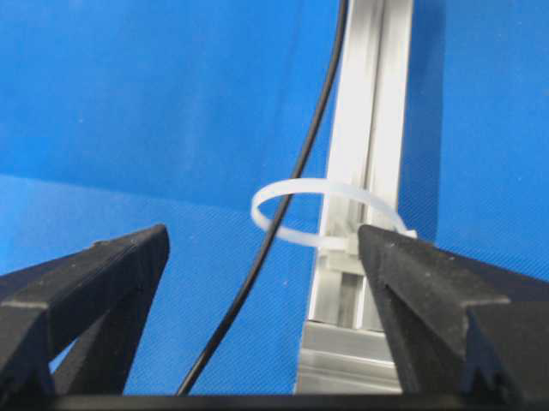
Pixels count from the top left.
* **the spot at <545, 192> depth value:** 25.7cm.
* **depth at the spot at <93, 142>:** 27.5cm.
* **estimated depth of the spot at <421, 199>:** 25.7cm.
* **the spot at <315, 121> observed depth:** 27.5cm.
* **the spot at <416, 189> camera depth:** 25.9cm.
* **the spot at <521, 76> distance from viewpoint:** 28.4cm.
* **the spot at <403, 22> z-depth:** 26.4cm.
